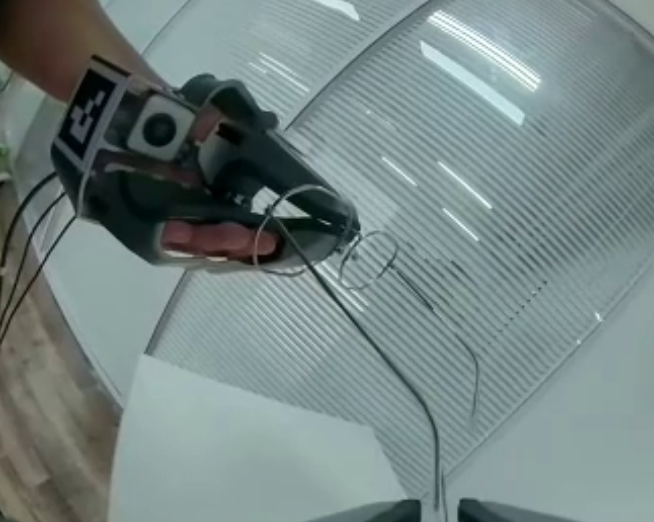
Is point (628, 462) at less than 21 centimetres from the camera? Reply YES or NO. NO.
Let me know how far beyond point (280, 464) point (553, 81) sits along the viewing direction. Approximately 19 centimetres.
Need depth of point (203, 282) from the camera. It's roughly 103 centimetres from the lens.
